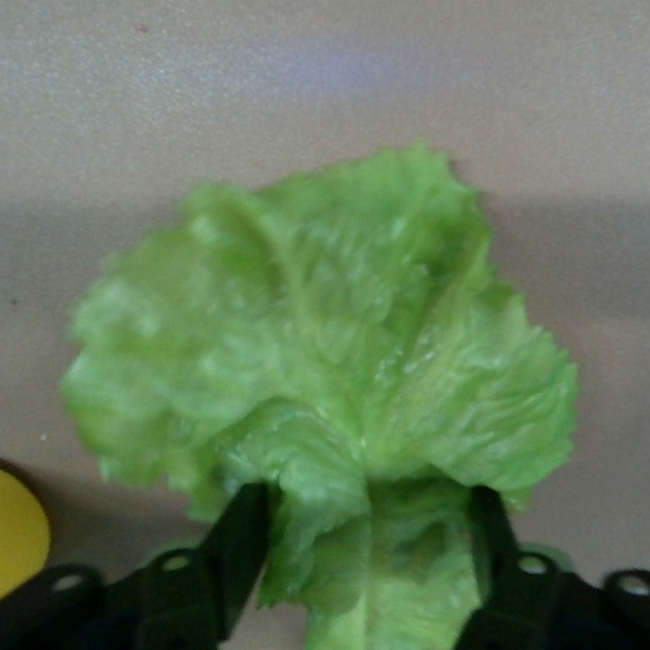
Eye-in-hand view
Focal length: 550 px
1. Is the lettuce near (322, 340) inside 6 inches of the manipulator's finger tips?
yes
